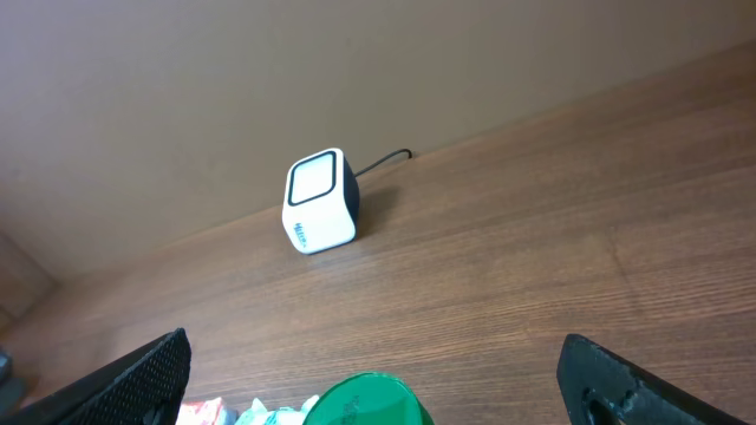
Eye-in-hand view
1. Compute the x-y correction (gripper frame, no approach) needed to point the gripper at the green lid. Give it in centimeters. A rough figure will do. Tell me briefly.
It needs 0cm to the left and 9cm down.
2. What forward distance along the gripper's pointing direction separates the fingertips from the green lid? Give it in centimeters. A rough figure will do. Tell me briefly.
Roughly 6cm.
